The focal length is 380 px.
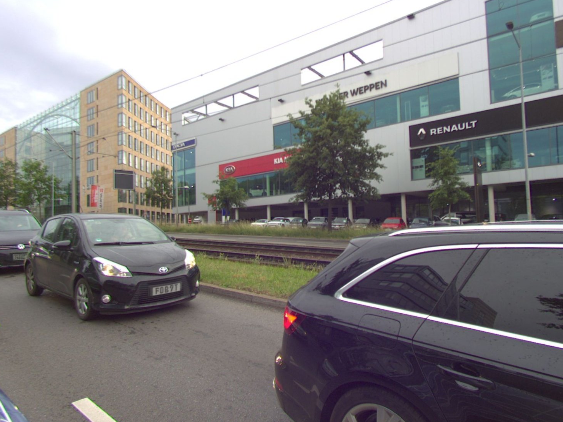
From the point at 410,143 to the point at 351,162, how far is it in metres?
10.4

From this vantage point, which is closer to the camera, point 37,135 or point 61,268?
point 61,268

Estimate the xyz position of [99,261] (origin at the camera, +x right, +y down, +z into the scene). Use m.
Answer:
(-2.51, 0.68, 5.44)

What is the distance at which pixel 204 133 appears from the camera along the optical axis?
5711 centimetres

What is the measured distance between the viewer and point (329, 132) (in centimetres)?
2644

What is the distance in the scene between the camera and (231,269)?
929 centimetres

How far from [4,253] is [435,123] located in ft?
109

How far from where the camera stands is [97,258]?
5.41 metres

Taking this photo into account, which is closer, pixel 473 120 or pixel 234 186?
pixel 473 120

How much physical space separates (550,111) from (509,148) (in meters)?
3.80

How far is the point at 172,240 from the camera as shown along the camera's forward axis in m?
6.83

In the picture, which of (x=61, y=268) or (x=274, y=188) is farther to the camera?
(x=274, y=188)

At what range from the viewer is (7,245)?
31.9 ft

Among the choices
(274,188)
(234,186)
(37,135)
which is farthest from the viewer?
(274,188)

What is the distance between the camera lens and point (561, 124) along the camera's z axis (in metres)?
27.9

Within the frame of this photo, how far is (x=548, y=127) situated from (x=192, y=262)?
105ft

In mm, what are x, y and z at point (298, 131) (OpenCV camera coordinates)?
(1336, -6099, 30272)

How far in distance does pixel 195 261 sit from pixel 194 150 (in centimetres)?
5412

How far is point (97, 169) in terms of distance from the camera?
77.3m

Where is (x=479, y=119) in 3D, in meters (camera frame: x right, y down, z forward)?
(16.77, -7.55, 31.63)

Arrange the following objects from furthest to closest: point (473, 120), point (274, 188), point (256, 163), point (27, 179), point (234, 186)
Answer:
point (27, 179) → point (274, 188) → point (256, 163) → point (234, 186) → point (473, 120)

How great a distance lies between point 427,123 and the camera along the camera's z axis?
114 feet

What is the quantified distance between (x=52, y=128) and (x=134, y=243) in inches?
939
